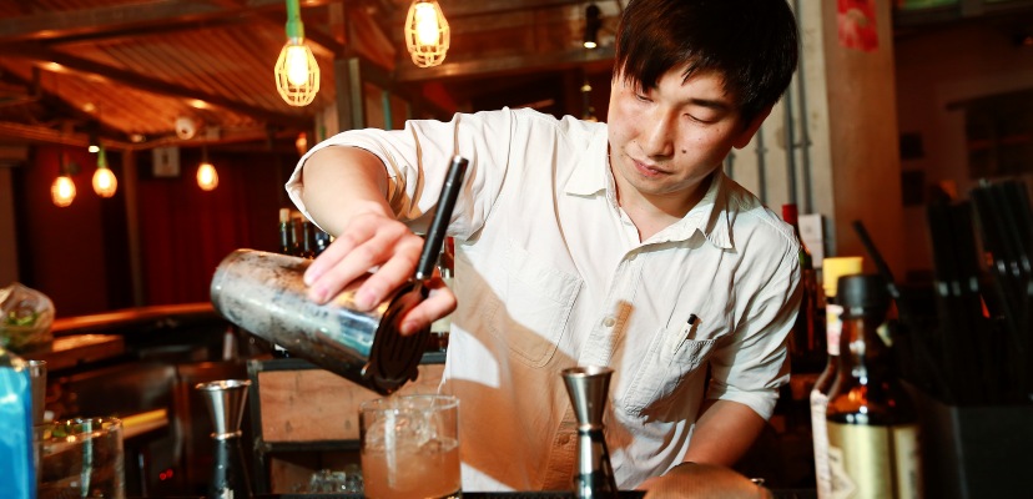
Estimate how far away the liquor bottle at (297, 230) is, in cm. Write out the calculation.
Edge pixels: (297, 210), (299, 256)
True size ≈ 16.9 cm
Apparent size = √((299 - 297)² + (256 - 210)²) = 46 px
Focal length ≈ 810 px
Distance = focal length · true size / apparent size = 810 · 16.9 / 46 = 297.6 cm
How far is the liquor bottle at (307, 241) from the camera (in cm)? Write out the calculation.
Edge pixels: (308, 220), (307, 257)
True size ≈ 13.3 cm
Apparent size = √((308 - 307)² + (257 - 220)²) = 37 px
Distance = focal length · true size / apparent size = 810 · 13.3 / 37 = 291.2 cm
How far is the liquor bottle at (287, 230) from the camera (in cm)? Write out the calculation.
Edge pixels: (286, 207), (287, 254)
True size ≈ 16.0 cm
Apparent size = √((287 - 286)² + (254 - 207)²) = 47 px
Distance = focal length · true size / apparent size = 810 · 16.0 / 47 = 275.7 cm
